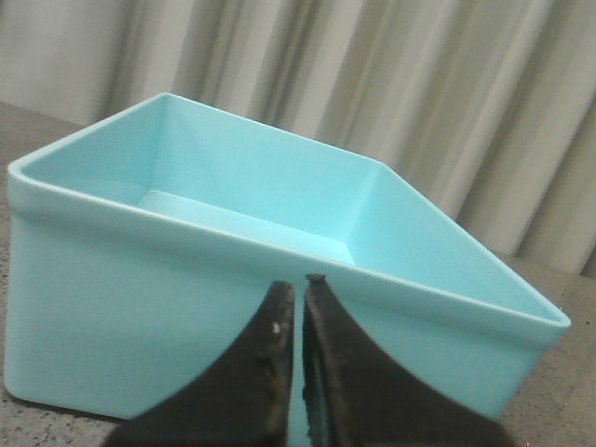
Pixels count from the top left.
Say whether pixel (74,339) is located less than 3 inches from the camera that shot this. No
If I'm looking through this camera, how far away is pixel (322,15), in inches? ~24.0 inches
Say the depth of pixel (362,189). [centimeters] ~48.8 centimeters
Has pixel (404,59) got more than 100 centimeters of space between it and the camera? No
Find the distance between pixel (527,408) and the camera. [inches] ~13.1 inches
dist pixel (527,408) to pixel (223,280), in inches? ~10.7 inches
